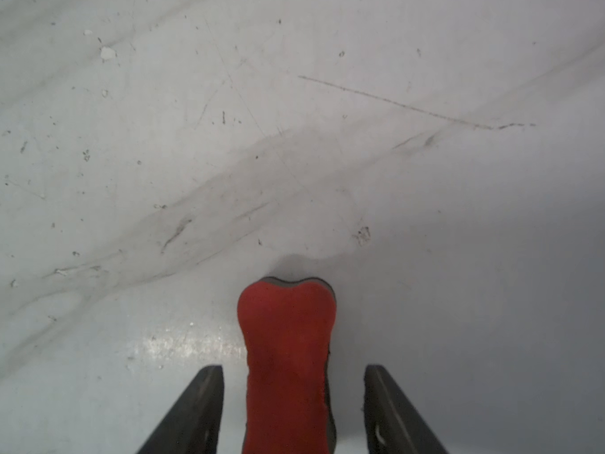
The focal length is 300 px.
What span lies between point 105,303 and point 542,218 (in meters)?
0.191

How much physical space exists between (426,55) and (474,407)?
0.135 meters

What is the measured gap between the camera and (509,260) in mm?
123

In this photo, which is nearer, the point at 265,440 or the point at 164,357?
the point at 265,440

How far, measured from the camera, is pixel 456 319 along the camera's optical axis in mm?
125

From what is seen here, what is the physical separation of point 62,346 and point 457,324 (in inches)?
6.97

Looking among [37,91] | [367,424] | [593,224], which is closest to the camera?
[367,424]

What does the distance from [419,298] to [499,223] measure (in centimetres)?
4.3

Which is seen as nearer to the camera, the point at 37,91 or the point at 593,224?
the point at 593,224

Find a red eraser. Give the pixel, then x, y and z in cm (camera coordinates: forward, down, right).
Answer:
(285, 361), at (10.9, 4.4, -0.6)

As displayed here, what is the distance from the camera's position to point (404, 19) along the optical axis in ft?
0.415

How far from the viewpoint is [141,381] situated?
136 mm

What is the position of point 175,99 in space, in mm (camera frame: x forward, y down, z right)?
(135, -56, -60)

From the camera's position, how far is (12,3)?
143mm

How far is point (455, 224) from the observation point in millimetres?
125

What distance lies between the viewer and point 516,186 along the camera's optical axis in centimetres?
12.3

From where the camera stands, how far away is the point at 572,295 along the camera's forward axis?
0.121m

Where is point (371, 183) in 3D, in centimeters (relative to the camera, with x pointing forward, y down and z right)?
(12.8, -1.7, 2.9)
